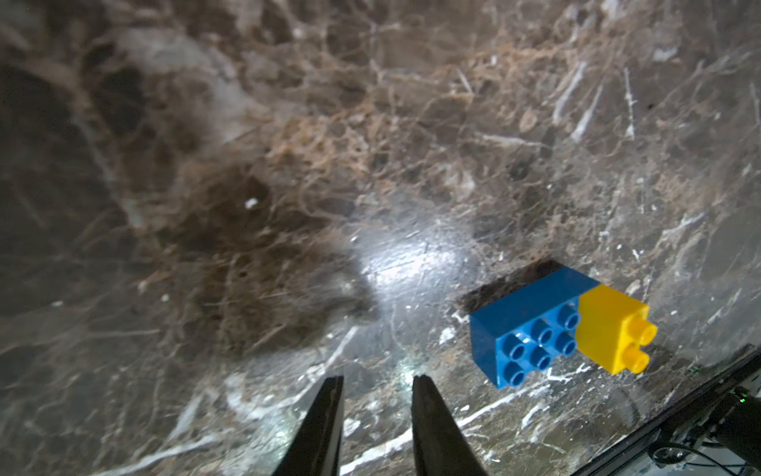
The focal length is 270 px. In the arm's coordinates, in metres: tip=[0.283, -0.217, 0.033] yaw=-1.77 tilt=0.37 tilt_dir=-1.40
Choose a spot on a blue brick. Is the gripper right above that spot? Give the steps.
Blue brick: at (531, 325)
Where the gripper would land: (358, 344)
Error right in the image: about 0.078 m
Error up in the image: about 0.002 m
Image right, in the arm's axes = (cos(yaw), sin(yaw)) = (cos(-1.77), sin(-1.77)) = (-0.198, -0.980)
Image up, in the arm's axes = (-sin(yaw), cos(yaw)) = (0.980, -0.198)
Move = error right * image right + error up * image up = 0.078 * (-0.198, -0.980) + 0.002 * (0.980, -0.198) = (-0.013, -0.077) m
New position = tip + move = (0.283, -0.217) + (-0.013, -0.077) = (0.270, -0.294) m
Length of the move = sqrt((-0.013)^2 + (-0.077)^2) = 0.078 m
Lined up (within 0.02 m)? 0.078 >= 0.02, so no
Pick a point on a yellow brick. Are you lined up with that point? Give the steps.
Yellow brick: at (609, 325)
Where the gripper would land: (358, 344)
Error right in the image: about 0.106 m
Error up in the image: about 0.005 m
Image right, in the arm's axes = (cos(yaw), sin(yaw)) = (cos(-1.77), sin(-1.77)) = (-0.198, -0.980)
Image up, in the arm's axes = (-sin(yaw), cos(yaw)) = (0.980, -0.198)
Move = error right * image right + error up * image up = 0.106 * (-0.198, -0.980) + 0.005 * (0.980, -0.198) = (-0.016, -0.105) m
New position = tip + move = (0.283, -0.217) + (-0.016, -0.105) = (0.267, -0.322) m
Length of the move = sqrt((-0.016)^2 + (-0.105)^2) = 0.106 m
Lined up (within 0.02 m)? 0.106 >= 0.02, so no
